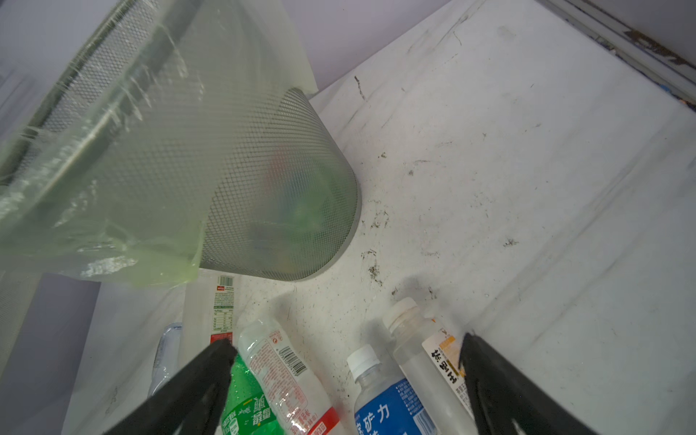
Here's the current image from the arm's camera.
How far is pixel 259,314 located from the blue-labelled bottle near 387,399 (cm)? A rough figure will do. Just the number. 24
Depth of the blue-labelled bottle near 387,399 from the viewer (cm)? A rough figure will do. Just the number. 21
What's the range from the camera to pixel 236,152 (cm)? A rough figure will do. Just the number. 17
Is pixel 504,261 or pixel 268,98 the nearer one? pixel 268,98
